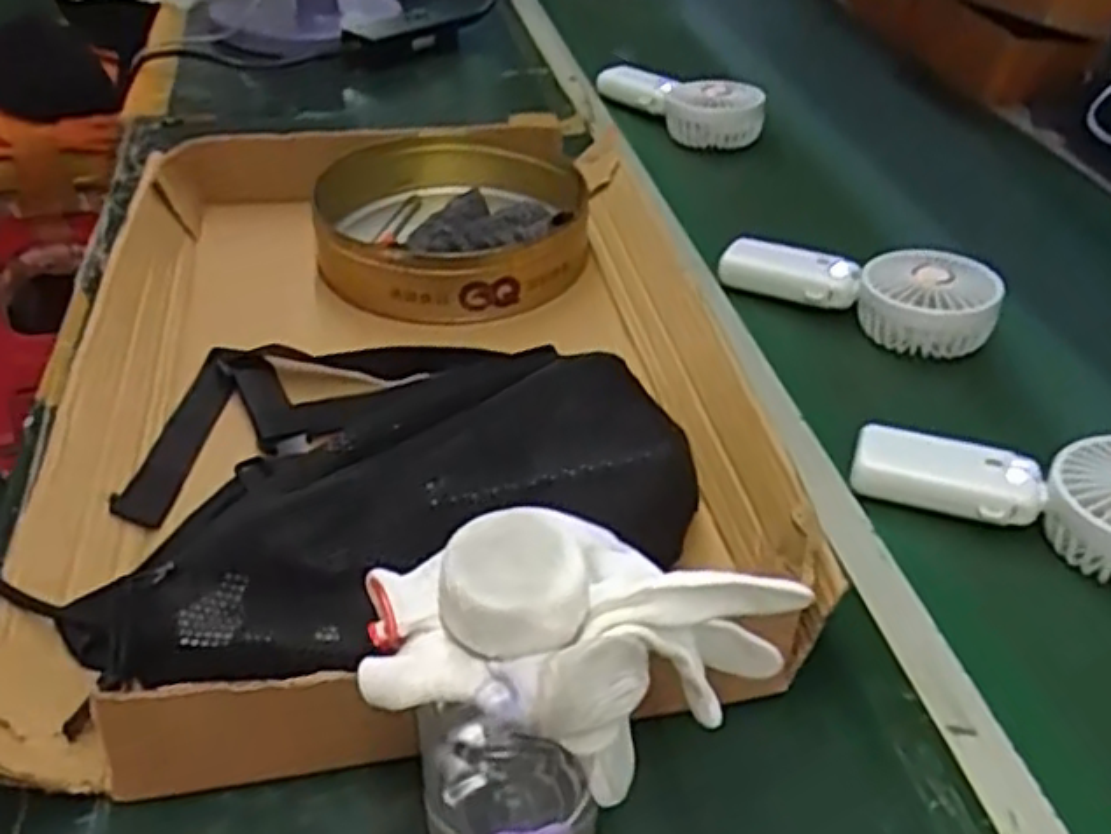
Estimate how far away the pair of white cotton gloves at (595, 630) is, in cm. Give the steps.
Opposite edges: (383, 570), (762, 679)
Physical size ~ 12.3 cm
Apparent size = sqrt((762 - 383)**2 + (679 - 570)**2) = 394 px
Focal length ~ 1000 px
Distance = focal length * physical size / apparent size = 1000 * 12.3 / 394 = 31.2 cm
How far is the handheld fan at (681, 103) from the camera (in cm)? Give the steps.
Opposite edges: (596, 90), (765, 114)
Physical size ~ 16.5 cm
Apparent size = sqrt((765 - 596)**2 + (114 - 90)**2) = 171 px
Distance = focal length * physical size / apparent size = 1000 * 16.5 / 171 = 96.5 cm
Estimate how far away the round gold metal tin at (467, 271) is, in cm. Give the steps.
Opposite edges: (313, 228), (588, 228)
Physical size ~ 19.8 cm
Apparent size = 588 - 313 = 275 px
Distance = focal length * physical size / apparent size = 1000 * 19.8 / 275 = 72.0 cm
